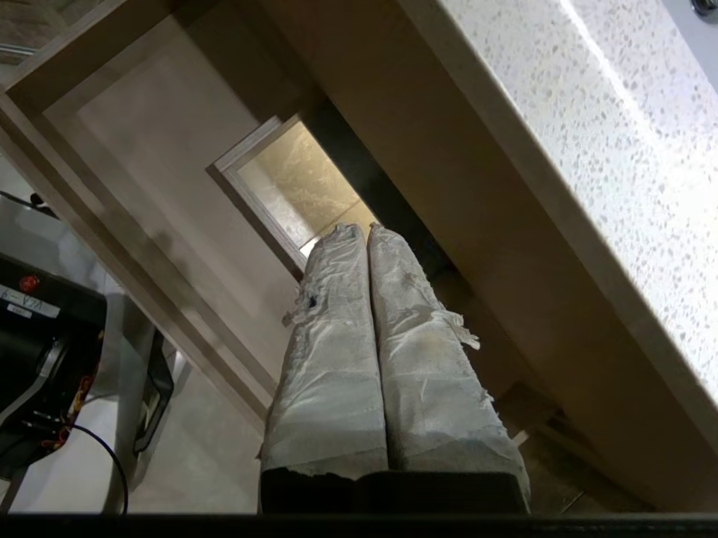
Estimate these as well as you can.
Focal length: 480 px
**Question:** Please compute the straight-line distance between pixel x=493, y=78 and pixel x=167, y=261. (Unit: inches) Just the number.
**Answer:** 25.4

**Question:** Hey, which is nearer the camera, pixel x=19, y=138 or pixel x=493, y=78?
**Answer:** pixel x=493, y=78

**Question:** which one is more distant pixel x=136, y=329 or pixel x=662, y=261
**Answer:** pixel x=136, y=329

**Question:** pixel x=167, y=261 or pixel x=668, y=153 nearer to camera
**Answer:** pixel x=668, y=153

